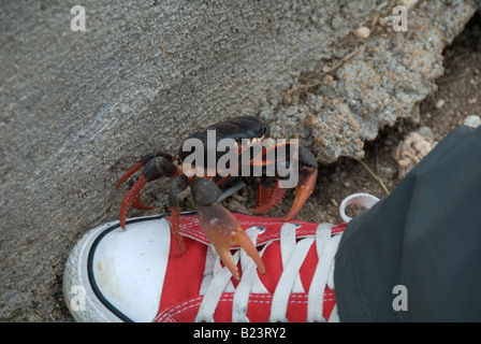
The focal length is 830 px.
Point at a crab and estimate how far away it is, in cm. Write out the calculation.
Pixel: (213, 181)
Edges: (122, 200), (316, 168)
Span in the image = √((316 − 122)² + (200 − 168)²) = 197 px
Physical span ≈ 14.0 cm
Distance = focal length × physical span / span in the image = 830 × 14.0 / 197 = 59.0 cm
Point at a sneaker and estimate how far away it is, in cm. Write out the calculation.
Pixel: (201, 273)
Edges: (63, 277), (332, 267)
Span in the image = √((332 − 63)² + (277 − 267)²) = 269 px
Physical span ≈ 18.6 cm
Distance = focal length × physical span / span in the image = 830 × 18.6 / 269 = 57.4 cm
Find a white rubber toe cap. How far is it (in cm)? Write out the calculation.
Pixel: (118, 271)
Edges: (73, 315), (168, 223)
Span in the image = √((168 − 73)² + (315 − 223)²) = 132 px
Physical span ≈ 9.2 cm
Distance = focal length × physical span / span in the image = 830 × 9.2 / 132 = 57.8 cm
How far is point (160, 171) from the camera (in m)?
0.590
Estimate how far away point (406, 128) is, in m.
0.757
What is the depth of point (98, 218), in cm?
61.2
